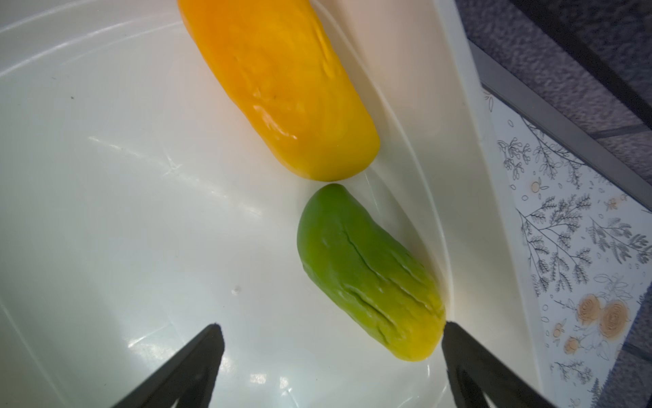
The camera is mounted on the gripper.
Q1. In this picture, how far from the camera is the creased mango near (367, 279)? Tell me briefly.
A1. The scene depth at the creased mango near (367, 279) is 12.0cm.

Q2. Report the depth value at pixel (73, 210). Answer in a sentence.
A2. The distance between the camera and pixel (73, 210) comes out to 12.8cm.

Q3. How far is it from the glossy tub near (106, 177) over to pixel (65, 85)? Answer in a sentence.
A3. The Euclidean distance from the glossy tub near (106, 177) to pixel (65, 85) measures 4.8cm.

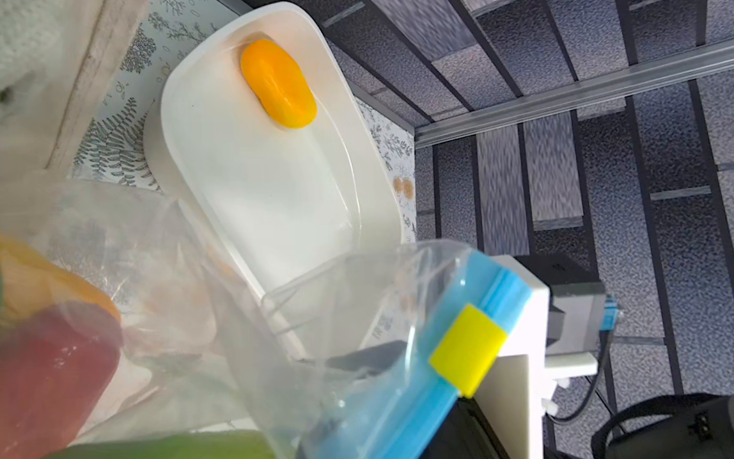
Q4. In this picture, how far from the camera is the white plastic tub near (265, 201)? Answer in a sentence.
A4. The scene depth at the white plastic tub near (265, 201) is 51.0cm.

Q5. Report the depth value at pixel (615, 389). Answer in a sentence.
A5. The distance between the camera and pixel (615, 389) comes out to 72.7cm.

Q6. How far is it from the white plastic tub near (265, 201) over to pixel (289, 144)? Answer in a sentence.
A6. The Euclidean distance from the white plastic tub near (265, 201) to pixel (289, 144) measures 8.6cm.

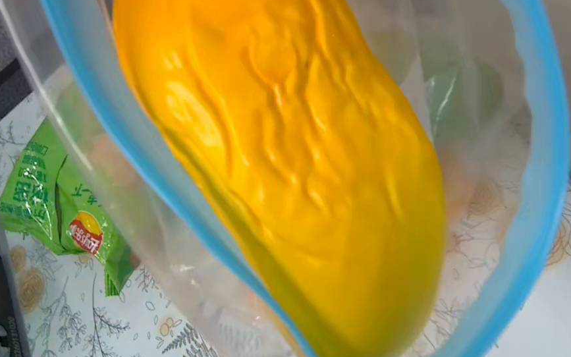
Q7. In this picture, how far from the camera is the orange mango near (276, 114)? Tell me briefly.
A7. The scene depth at the orange mango near (276, 114) is 9.0cm.

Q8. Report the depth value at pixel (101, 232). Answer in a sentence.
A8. The distance between the camera and pixel (101, 232) comes out to 34.1cm.

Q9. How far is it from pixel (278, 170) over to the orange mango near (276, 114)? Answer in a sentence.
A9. The Euclidean distance from pixel (278, 170) to the orange mango near (276, 114) measures 1.1cm.

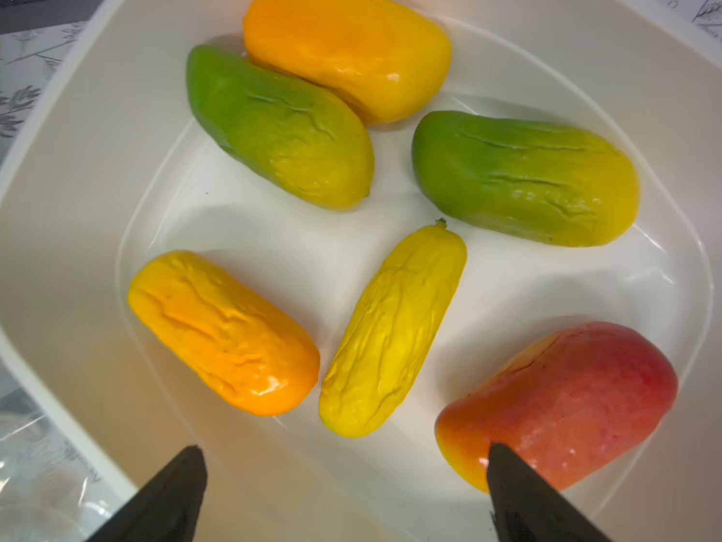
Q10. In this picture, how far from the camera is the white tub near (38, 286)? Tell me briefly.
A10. The scene depth at the white tub near (38, 286) is 15.9cm.

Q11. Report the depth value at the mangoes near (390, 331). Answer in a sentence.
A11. The distance between the camera and the mangoes near (390, 331) comes out to 16.8cm.

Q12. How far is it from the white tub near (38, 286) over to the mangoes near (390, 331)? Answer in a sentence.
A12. The Euclidean distance from the white tub near (38, 286) to the mangoes near (390, 331) measures 18.5cm.

